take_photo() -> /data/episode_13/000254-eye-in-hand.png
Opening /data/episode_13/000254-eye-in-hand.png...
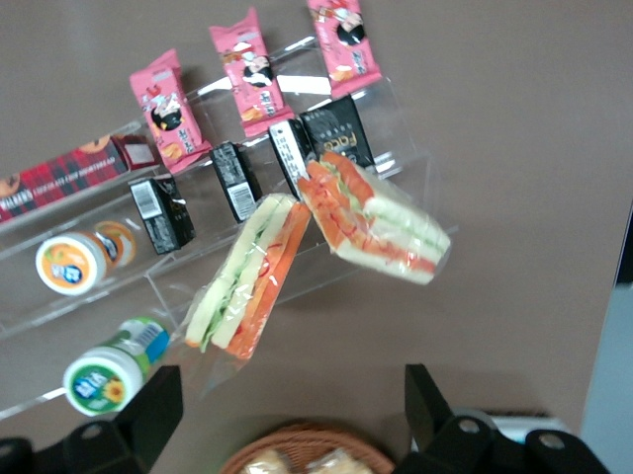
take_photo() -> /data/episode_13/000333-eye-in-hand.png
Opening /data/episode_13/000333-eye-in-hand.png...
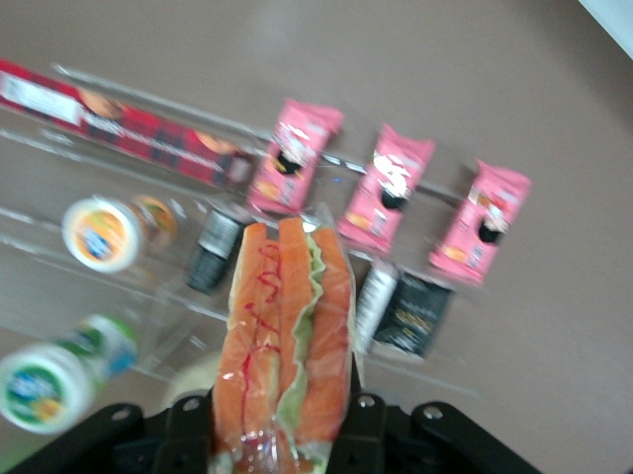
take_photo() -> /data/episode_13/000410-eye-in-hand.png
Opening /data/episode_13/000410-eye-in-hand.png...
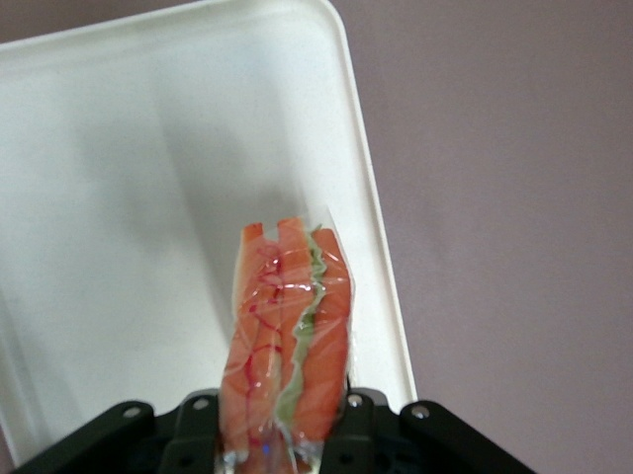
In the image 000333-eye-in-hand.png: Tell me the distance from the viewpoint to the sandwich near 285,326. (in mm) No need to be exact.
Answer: It's about 130 millimetres away.
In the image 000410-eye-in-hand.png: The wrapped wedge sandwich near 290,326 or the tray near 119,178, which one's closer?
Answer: I'd say the wrapped wedge sandwich.
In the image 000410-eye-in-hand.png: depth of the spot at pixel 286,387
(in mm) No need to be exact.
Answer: 111 millimetres or so.
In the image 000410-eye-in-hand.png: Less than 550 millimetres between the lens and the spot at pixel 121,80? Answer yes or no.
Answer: Yes
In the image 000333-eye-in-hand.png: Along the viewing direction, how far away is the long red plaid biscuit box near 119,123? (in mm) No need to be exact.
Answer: The depth is 342 millimetres.
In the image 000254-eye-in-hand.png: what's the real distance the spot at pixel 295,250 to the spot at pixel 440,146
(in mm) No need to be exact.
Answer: 269 millimetres
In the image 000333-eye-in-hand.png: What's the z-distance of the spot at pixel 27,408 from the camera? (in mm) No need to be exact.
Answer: Somewhere near 251 millimetres.
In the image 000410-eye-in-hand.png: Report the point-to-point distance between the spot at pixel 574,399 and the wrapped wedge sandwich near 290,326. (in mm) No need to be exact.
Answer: That's roughly 251 millimetres.
